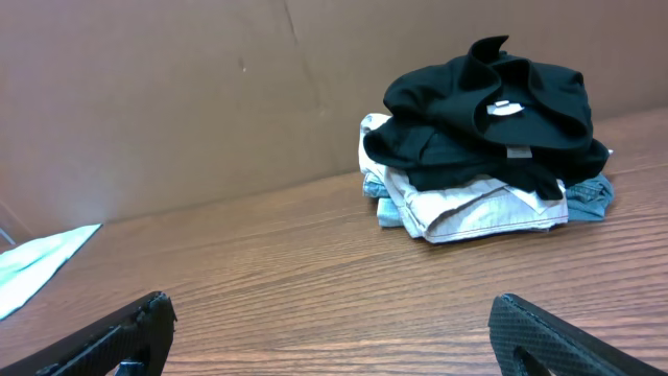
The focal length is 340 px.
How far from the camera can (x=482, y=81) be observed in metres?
0.366

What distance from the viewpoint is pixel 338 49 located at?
53.6 centimetres

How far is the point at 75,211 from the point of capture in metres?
0.777

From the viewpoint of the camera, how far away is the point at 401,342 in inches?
11.51

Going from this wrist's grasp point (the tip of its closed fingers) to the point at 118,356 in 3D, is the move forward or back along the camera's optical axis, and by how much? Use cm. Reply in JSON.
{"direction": "back", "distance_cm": 2.3}

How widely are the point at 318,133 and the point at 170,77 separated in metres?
0.273

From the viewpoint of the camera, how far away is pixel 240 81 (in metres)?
0.576

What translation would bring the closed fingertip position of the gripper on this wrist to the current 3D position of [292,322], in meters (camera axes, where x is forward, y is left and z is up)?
(0.255, 0.039, -0.106)

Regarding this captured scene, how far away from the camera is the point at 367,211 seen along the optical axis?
19.83 inches

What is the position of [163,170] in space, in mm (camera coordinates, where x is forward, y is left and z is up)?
(690, 343, 32)

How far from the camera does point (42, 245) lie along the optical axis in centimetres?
75.9

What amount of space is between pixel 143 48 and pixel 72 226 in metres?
0.511

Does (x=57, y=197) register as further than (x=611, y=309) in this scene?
Yes

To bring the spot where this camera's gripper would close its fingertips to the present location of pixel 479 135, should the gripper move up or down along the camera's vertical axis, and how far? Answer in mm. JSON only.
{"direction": "up", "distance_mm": 83}

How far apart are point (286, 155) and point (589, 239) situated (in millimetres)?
474

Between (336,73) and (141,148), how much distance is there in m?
0.415

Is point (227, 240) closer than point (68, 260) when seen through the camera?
Yes

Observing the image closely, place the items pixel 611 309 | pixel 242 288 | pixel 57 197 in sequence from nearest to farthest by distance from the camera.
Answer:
pixel 611 309
pixel 242 288
pixel 57 197

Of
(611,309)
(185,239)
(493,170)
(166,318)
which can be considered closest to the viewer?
(166,318)

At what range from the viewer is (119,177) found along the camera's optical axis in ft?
2.332

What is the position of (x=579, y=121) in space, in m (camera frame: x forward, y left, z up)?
(0.302, -0.224, 0.058)

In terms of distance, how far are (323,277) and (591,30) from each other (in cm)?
53.0

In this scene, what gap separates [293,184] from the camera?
0.675 meters

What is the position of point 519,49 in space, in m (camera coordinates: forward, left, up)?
(0.518, -0.290, 0.211)

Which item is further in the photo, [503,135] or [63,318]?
[63,318]

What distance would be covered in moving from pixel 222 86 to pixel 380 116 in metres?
0.277

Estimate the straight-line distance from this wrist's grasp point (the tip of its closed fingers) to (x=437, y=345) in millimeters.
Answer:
228
